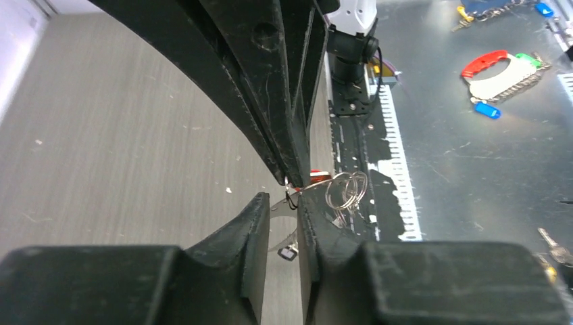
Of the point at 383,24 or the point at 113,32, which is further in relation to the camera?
the point at 113,32

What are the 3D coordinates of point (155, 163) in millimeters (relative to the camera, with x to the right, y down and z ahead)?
(-251, -2, 557)

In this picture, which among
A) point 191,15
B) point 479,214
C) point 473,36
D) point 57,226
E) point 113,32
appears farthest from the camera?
point 113,32

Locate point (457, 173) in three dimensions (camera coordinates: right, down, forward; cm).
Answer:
(30.0, 1.6, 50.9)

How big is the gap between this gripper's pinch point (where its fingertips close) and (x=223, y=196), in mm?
389

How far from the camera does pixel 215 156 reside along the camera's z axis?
1.823ft

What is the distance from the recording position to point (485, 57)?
60.5 centimetres

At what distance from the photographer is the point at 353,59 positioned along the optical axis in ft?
1.693

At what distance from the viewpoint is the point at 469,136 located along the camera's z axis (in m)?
0.539

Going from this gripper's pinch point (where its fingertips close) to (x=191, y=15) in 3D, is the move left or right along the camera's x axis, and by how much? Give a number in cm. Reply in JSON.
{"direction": "left", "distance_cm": 2.4}

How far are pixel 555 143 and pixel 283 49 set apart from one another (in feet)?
2.129

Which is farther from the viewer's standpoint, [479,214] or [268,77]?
[479,214]

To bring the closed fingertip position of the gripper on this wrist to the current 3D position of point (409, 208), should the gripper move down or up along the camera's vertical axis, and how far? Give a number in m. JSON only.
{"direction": "down", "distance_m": 0.056}

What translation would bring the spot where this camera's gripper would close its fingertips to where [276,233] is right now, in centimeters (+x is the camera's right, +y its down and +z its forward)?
(-1.5, 9.7, 33.7)

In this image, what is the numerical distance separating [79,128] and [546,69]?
3.202 ft

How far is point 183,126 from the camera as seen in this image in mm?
590

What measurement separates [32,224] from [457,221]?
738 millimetres

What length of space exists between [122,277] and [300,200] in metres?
0.101

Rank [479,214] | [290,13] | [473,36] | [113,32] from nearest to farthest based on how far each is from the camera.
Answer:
1. [290,13]
2. [479,214]
3. [473,36]
4. [113,32]

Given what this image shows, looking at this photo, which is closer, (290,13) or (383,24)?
(290,13)

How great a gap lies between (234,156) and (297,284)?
253mm

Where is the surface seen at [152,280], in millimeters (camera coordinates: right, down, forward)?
(-15, 13, 32)

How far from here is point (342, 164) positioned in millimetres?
533

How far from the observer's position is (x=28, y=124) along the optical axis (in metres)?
0.617

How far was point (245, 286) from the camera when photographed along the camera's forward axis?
60 mm

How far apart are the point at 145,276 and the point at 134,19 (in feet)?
0.254

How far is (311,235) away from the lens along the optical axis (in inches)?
3.60
